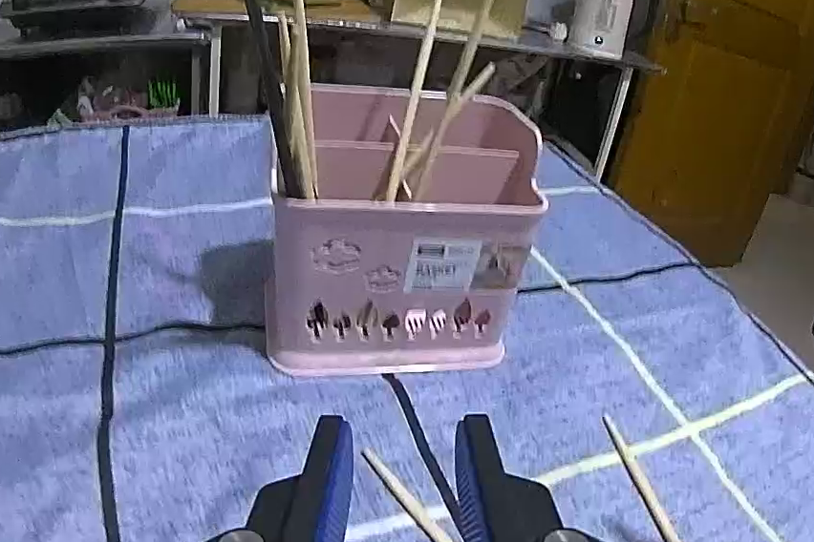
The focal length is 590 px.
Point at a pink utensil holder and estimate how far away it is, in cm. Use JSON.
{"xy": [375, 287], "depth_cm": 31.4}
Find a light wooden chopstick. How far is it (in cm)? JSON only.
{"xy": [635, 472], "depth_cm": 30.3}
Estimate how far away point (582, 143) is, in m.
1.62
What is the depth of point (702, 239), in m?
1.94
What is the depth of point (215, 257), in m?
0.41
